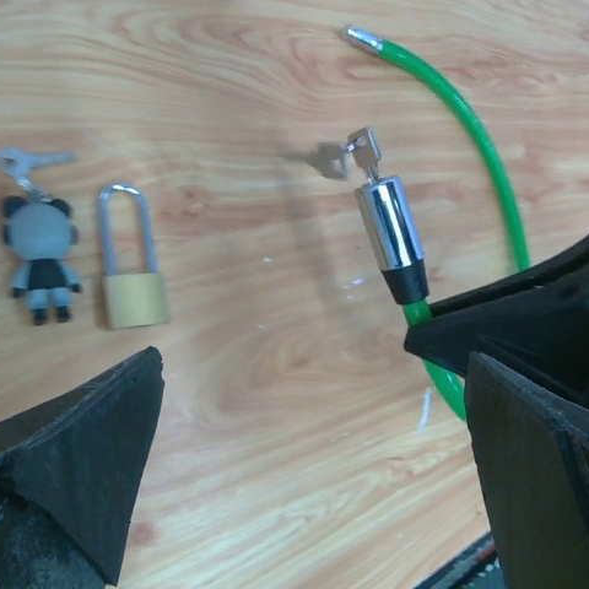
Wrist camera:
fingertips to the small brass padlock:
14.1 cm
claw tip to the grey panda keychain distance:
15.6 cm
